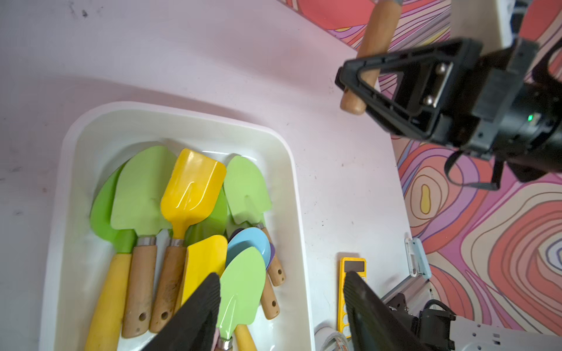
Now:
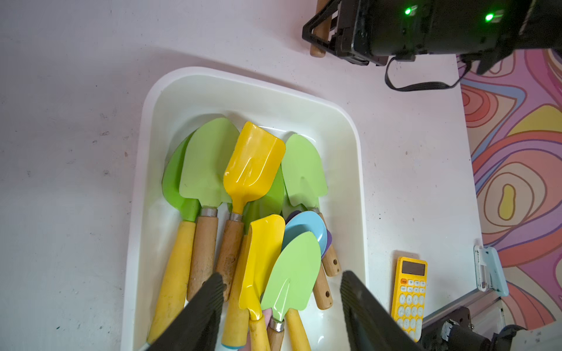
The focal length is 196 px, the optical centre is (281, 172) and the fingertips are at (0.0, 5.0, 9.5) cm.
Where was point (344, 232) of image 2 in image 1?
[286, 243]
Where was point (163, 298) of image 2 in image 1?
[92, 339]
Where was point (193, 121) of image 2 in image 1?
[125, 150]
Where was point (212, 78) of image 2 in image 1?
[144, 111]
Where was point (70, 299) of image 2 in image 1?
out of view
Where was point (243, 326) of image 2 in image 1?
out of view
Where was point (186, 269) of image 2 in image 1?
[120, 303]
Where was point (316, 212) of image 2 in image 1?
[259, 227]
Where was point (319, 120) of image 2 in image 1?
[259, 142]
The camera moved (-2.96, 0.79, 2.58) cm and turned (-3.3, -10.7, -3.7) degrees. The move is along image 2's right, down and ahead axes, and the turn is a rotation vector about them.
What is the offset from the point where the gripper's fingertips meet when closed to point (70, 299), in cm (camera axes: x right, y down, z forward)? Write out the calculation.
Same point in image 1: out of view, so can't triangulate
Estimated depth: about 17.6 cm
Right of the camera: about -19.0 cm
Down from the camera: about 10.7 cm
Offset = (right, down, depth) - fingertips = (-19.0, 10.7, 17.6) - (0.0, 5.0, 9.5) = (-19.0, 5.7, 8.1) cm
Between the fingers? no
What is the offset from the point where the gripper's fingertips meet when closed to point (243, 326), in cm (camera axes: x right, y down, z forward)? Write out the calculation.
Same point in image 1: out of view, so can't triangulate
Estimated depth: about 19.7 cm
Right of the camera: about -3.8 cm
Down from the camera: about 14.5 cm
Offset = (right, down, depth) - fingertips = (-3.8, 14.5, 19.7) - (0.0, 5.0, 9.5) = (-3.8, 9.5, 10.2) cm
Between the fingers? no
